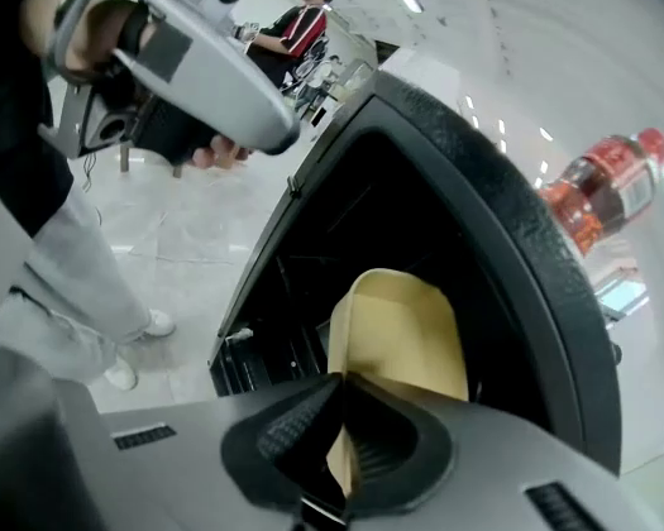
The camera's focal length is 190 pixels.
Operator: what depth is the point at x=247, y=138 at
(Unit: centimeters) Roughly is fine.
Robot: About 8 cm from the camera.
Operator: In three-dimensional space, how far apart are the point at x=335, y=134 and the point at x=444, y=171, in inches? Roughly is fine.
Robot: I get 3 in.
